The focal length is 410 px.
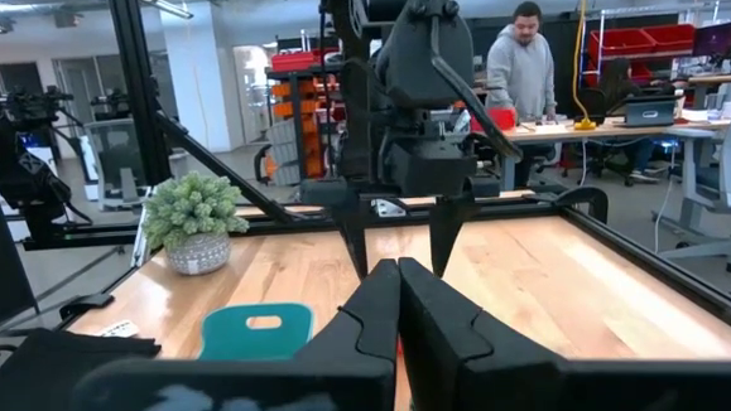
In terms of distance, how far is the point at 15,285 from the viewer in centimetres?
205.9

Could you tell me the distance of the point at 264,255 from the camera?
2.144 ft

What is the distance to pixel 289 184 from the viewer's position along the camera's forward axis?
114.61 inches

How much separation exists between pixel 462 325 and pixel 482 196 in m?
0.328

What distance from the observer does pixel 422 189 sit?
319 mm

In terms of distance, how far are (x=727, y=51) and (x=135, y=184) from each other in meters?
4.851

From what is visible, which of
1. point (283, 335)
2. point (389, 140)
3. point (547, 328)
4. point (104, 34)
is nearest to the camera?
point (389, 140)

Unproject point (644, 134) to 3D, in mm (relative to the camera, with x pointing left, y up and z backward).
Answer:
(-1444, 370, -2130)

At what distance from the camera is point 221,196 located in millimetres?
585

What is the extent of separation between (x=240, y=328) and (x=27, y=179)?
58.0 centimetres

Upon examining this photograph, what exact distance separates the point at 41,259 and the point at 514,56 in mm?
3500

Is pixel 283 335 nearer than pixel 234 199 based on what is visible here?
Yes

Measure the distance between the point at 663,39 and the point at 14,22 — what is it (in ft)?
21.735

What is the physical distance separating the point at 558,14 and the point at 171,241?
4.814 metres

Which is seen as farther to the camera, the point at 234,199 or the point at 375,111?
the point at 234,199

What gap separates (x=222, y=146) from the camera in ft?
16.612

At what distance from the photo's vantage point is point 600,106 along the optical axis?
8.350 feet

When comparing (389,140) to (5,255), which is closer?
(389,140)

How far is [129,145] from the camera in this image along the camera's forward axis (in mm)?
3058

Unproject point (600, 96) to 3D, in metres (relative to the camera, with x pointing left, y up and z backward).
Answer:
(-1.518, 0.707, -2.657)

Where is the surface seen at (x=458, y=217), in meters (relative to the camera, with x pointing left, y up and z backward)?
(-0.086, -0.011, -0.380)

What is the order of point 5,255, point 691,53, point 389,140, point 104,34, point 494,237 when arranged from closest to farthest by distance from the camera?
point 389,140, point 494,237, point 5,255, point 691,53, point 104,34

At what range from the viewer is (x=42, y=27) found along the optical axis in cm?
447.1
